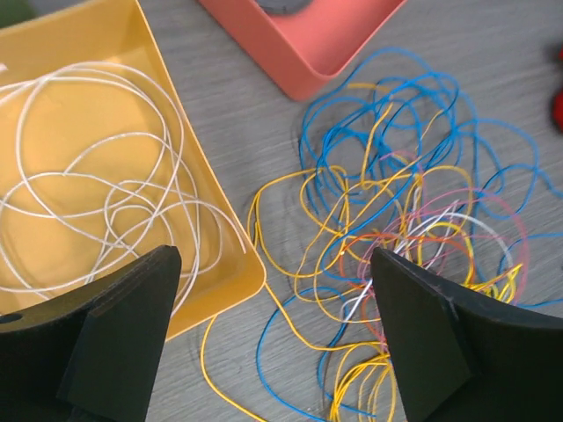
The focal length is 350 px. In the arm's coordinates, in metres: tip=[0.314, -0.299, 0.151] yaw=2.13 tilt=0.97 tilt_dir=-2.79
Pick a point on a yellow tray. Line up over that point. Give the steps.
Yellow tray: at (98, 30)
Spot straight below the gripper: (228, 245)
Gap right in the picture ≈ -0.089 m
Gap up in the picture ≈ 0.137 m
Picture right, in the arm's axes = (cos(yaw), sin(yaw)) = (cos(2.13), sin(2.13)) = (-0.531, 0.848)
Picture up, in the arm's axes = (-sin(yaw), cos(yaw)) = (-0.848, -0.531)
Move = gap right * picture right + gap up * picture up = -0.089 * (-0.531, 0.848) + 0.137 * (-0.848, -0.531) = (-0.069, -0.148) m
Goal = tip + move = (0.314, -0.299) + (-0.069, -0.148) = (0.245, -0.447) m
Distance to move = sqrt((-0.069)^2 + (-0.148)^2) = 0.163 m
Already lined up (within 0.02 m)? 0.163 >= 0.02, so no
